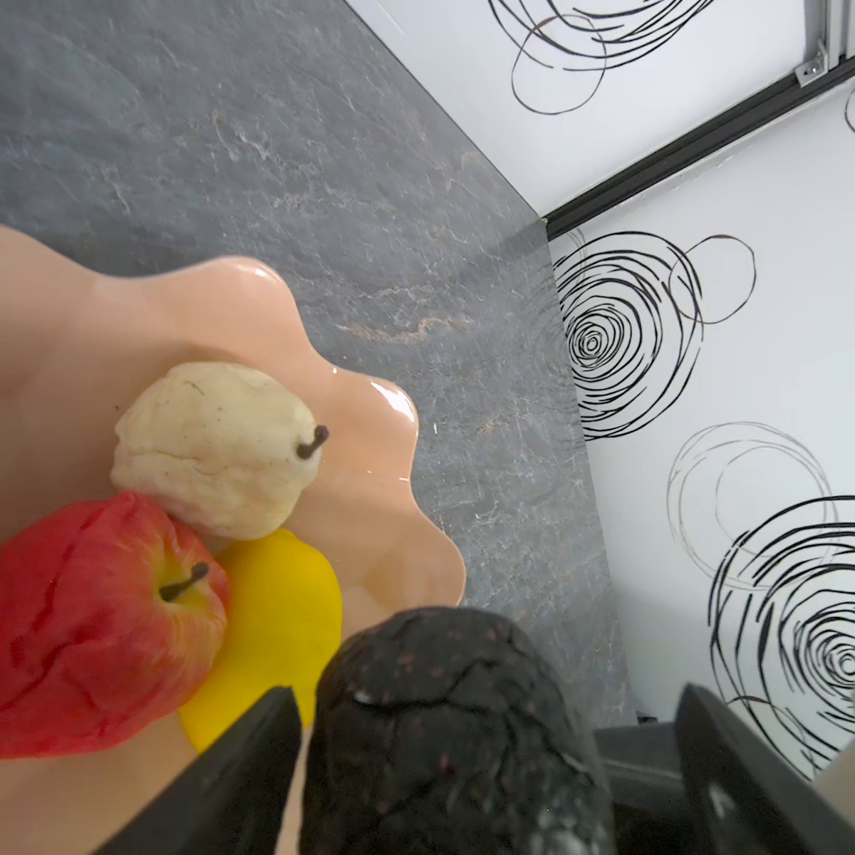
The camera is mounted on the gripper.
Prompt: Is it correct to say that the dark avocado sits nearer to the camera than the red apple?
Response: yes

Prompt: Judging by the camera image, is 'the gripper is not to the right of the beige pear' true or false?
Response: false

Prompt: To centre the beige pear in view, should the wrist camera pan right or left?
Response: left

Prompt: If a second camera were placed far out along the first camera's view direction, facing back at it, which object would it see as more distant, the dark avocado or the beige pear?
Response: the dark avocado

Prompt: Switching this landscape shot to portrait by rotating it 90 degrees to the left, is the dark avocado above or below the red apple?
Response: above

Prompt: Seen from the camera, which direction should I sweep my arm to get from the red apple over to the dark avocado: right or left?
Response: right

